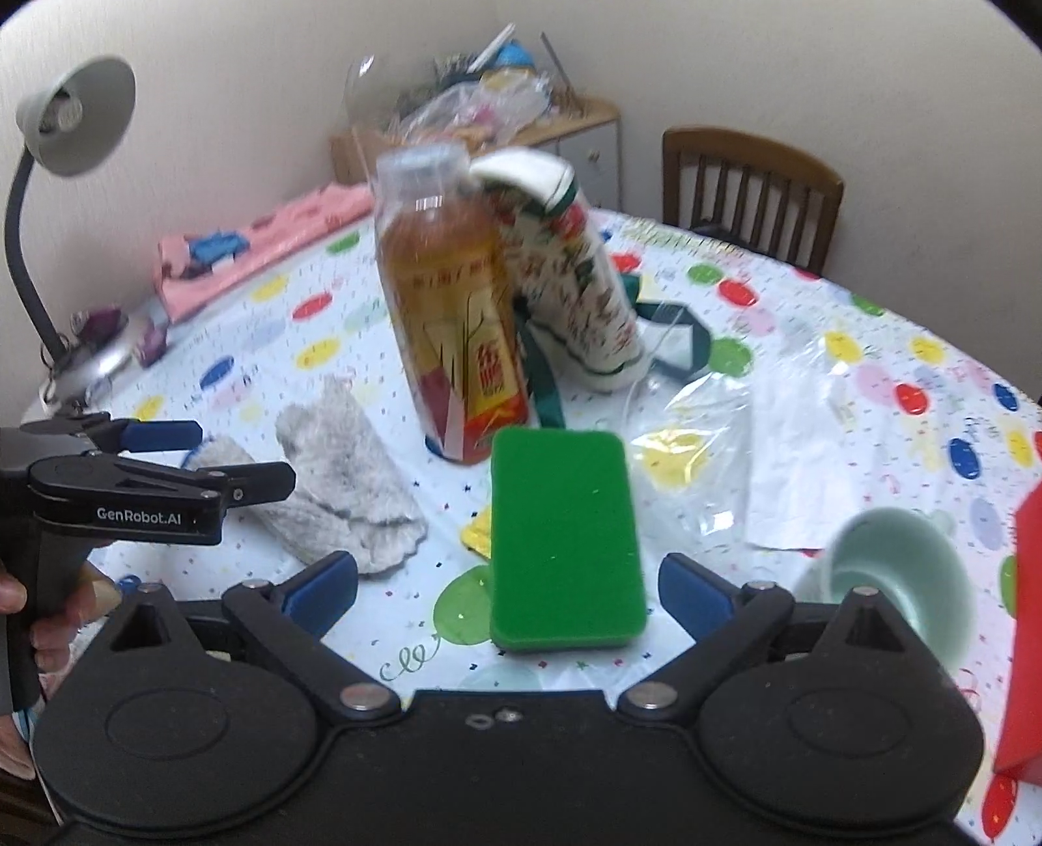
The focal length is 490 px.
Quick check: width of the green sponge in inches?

2.6

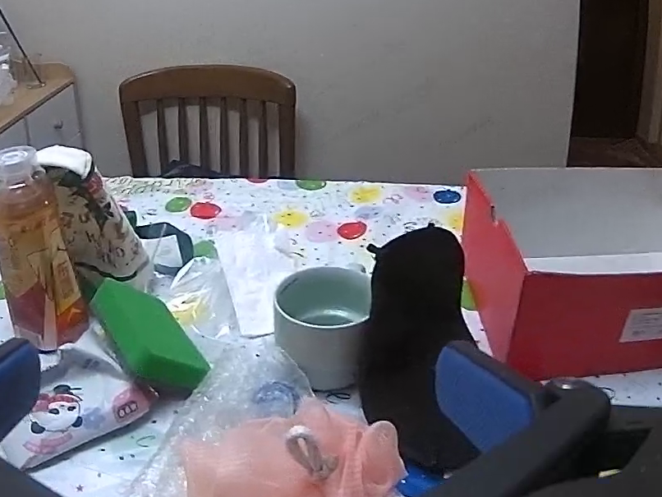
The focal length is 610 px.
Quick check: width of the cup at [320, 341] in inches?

2.6

